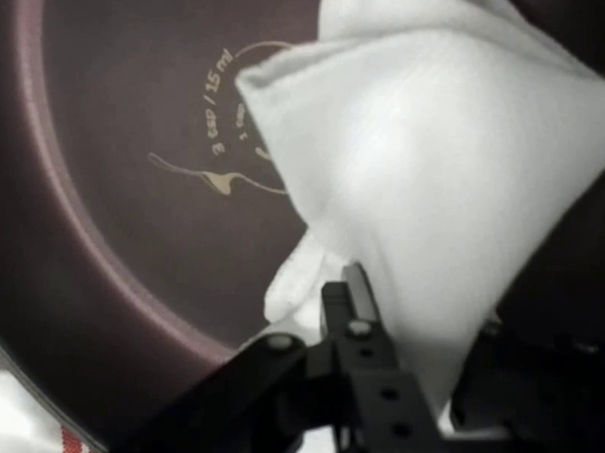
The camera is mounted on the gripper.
From the look of it, pixel (408, 1) is 147 millimetres from the camera.
Pixel (454, 108) has a depth from the camera of 133 millimetres.
Depth-wise, of pixel (470, 162) and pixel (141, 6), the nearer is pixel (470, 162).
The direct distance between pixel (454, 108) and pixel (408, 1) works out to 35 millimetres.
